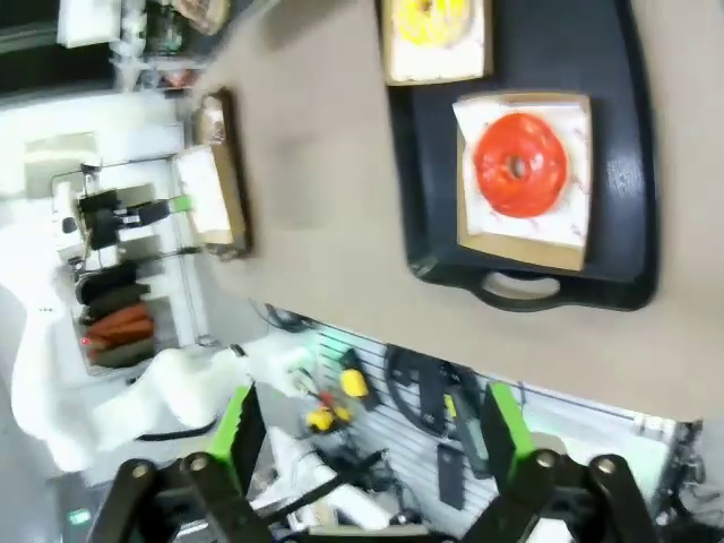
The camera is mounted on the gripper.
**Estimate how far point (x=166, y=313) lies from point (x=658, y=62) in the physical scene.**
4512 mm.

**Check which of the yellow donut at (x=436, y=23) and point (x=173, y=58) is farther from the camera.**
Point (x=173, y=58).

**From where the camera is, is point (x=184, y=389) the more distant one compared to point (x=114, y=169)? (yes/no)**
No.

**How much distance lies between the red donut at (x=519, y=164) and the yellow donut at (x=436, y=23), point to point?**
171 mm.

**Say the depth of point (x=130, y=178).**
3571 mm.

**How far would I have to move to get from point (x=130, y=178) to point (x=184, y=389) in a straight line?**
3536 mm.

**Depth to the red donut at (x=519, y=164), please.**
329 mm.

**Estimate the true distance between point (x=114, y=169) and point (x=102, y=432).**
3589 mm.

